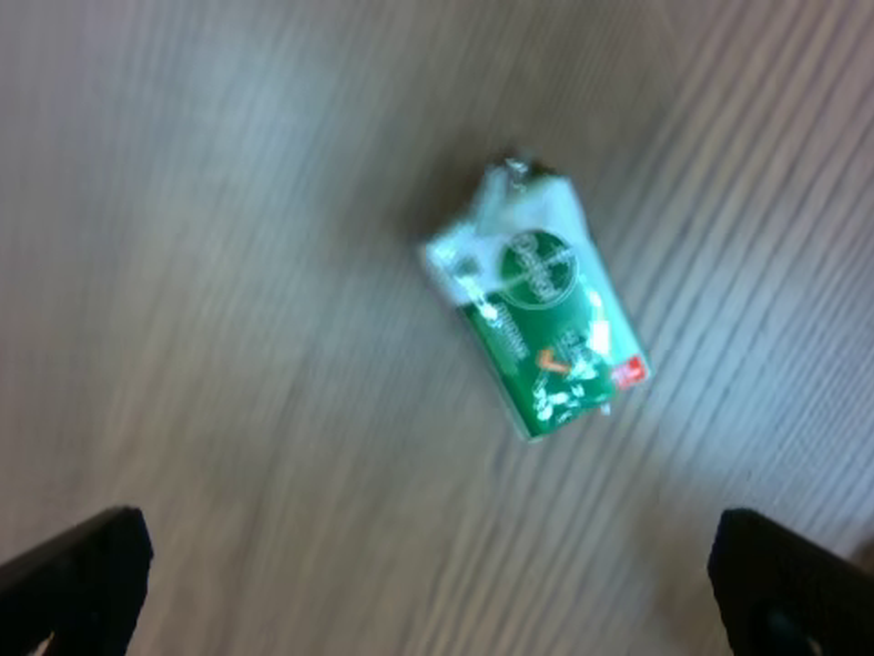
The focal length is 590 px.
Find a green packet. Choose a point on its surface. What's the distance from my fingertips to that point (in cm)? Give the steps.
Where the fingertips would meet: pixel (419, 542), depth ≈ 9.5 cm
Green packet: pixel (512, 265), depth ≈ 20.6 cm
Ahead = object depth - fingertip depth = 20.6 - 9.5 = 11.1 cm
Right of the fingertips ≈ 3.2 cm
Down from the fingertips ≈ -5.6 cm
Distance = √(ahead² + right² + down²) = √(11.1² + 3.2² + (-5.6)²) = 12.8 cm
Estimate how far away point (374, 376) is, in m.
0.249
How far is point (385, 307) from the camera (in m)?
0.241
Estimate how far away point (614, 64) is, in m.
0.215
